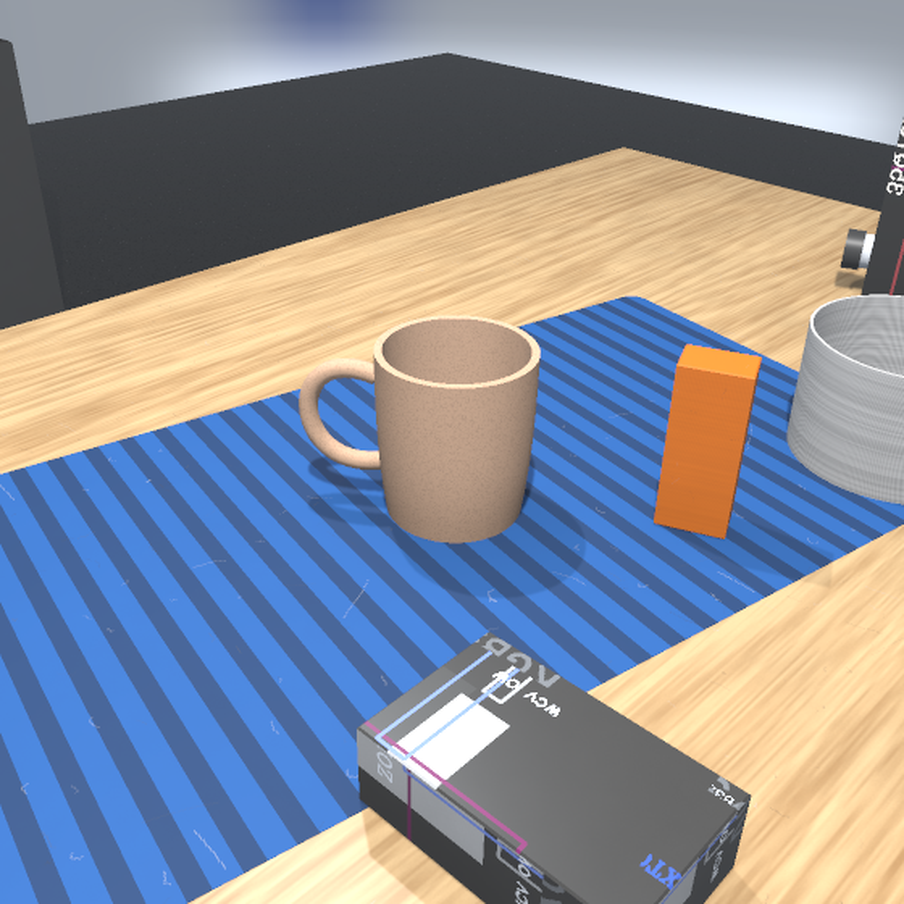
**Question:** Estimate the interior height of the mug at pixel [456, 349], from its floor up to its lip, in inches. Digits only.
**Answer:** 3

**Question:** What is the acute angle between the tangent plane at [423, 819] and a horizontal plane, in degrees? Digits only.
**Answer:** 90

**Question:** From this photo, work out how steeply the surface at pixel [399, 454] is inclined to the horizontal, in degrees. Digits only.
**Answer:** 87

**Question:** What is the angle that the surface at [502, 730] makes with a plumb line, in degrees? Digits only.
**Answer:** 90

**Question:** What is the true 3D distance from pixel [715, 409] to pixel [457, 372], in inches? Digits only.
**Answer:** 5

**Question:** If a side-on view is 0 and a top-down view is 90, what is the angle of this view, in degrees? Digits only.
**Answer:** 31

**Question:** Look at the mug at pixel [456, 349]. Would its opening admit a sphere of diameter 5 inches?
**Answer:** no

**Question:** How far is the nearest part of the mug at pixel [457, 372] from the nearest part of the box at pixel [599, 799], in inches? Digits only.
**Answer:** 4

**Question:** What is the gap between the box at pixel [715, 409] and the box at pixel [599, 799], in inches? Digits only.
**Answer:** 6

